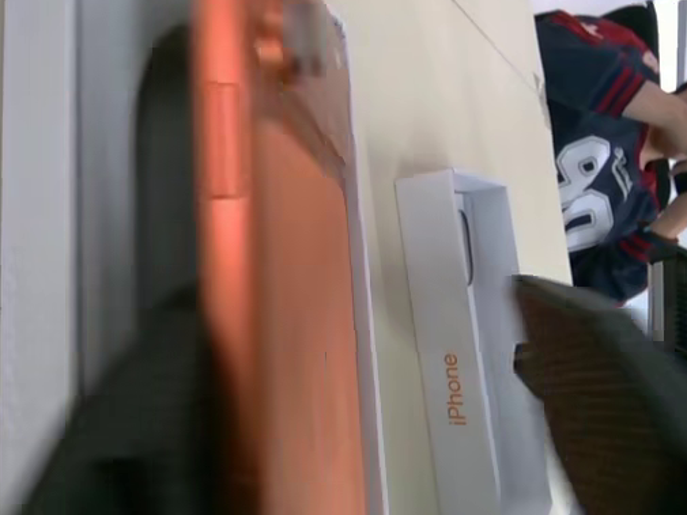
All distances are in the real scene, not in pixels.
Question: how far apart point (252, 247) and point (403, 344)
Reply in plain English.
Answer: Just about 17 centimeters.

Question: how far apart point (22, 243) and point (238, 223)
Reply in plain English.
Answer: Just about 5 centimeters.

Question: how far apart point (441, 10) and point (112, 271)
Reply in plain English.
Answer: Just about 30 centimeters.

